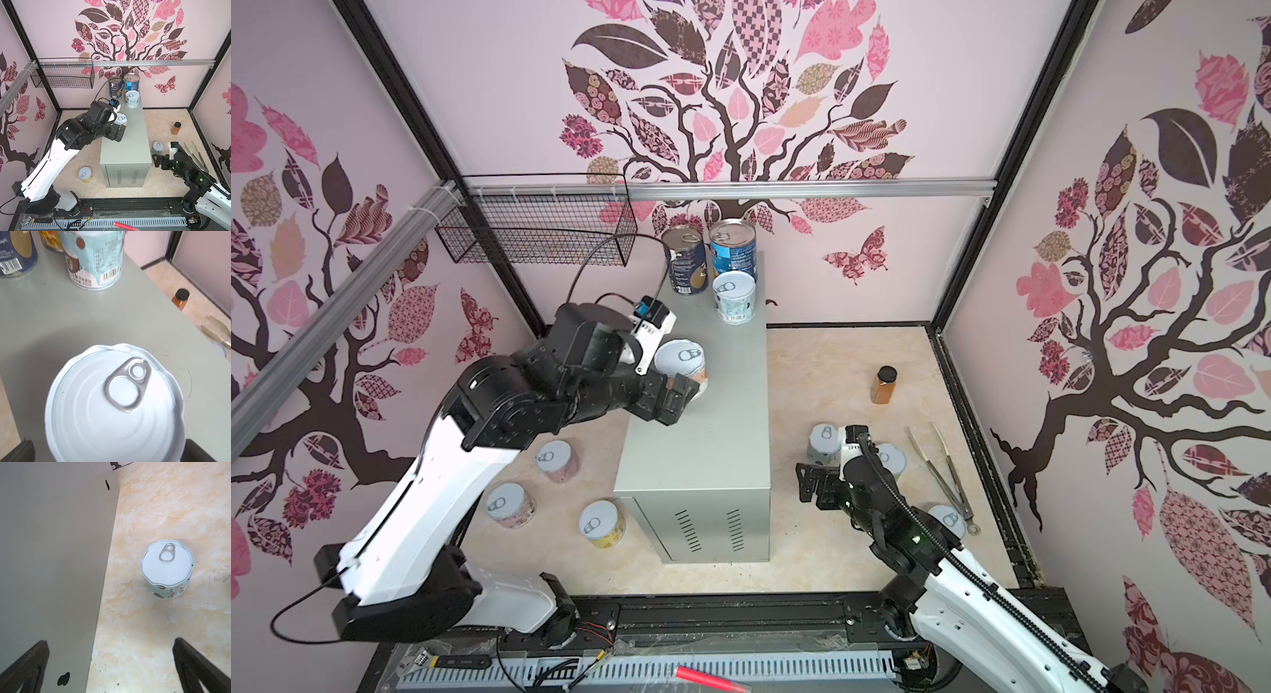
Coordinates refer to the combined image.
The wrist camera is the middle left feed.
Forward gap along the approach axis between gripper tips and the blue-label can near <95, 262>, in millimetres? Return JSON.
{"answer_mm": 136}
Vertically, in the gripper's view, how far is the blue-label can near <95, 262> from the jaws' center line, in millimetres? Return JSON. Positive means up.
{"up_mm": 103}
